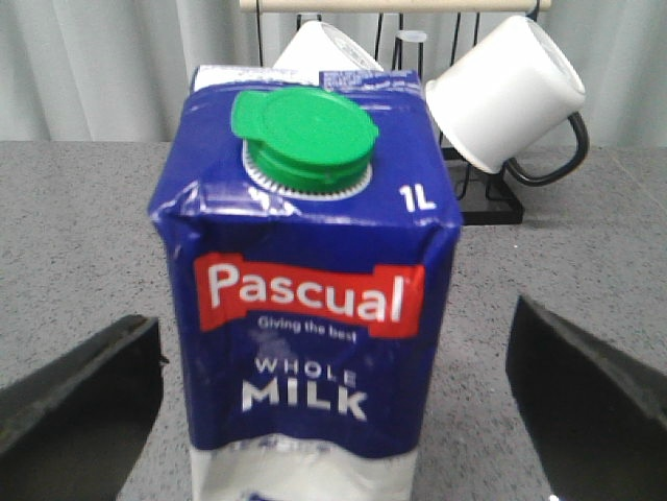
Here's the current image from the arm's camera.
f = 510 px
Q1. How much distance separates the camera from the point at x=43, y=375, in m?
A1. 0.075 m.

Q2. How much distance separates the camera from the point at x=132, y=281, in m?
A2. 0.385 m.

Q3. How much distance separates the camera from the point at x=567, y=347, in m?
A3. 0.084 m.

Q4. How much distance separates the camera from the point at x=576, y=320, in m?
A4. 0.359 m.

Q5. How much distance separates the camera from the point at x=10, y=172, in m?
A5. 0.519 m.

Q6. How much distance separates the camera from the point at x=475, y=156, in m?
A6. 0.395 m.

